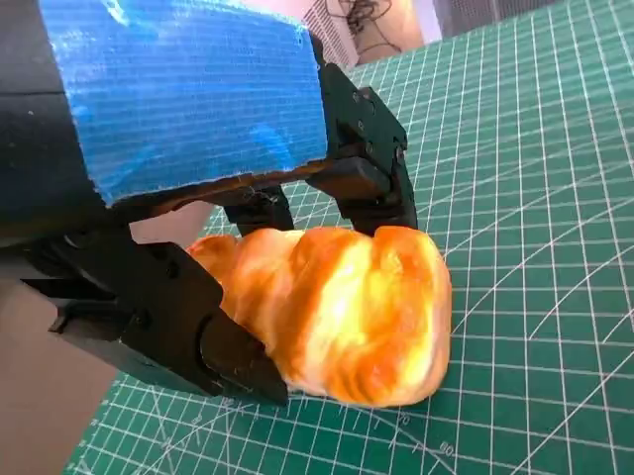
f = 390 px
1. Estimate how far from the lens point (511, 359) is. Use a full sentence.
Looking through the camera, point (511, 359) is about 12.2 cm away.
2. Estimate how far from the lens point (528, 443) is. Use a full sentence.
Looking through the camera, point (528, 443) is about 10.7 cm away.
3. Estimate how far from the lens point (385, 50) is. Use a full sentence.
Looking through the camera, point (385, 50) is about 181.2 cm away.
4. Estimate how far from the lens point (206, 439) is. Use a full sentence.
Looking through the camera, point (206, 439) is about 15.6 cm away.
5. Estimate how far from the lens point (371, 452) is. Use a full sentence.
Looking through the camera, point (371, 452) is about 12.4 cm away.
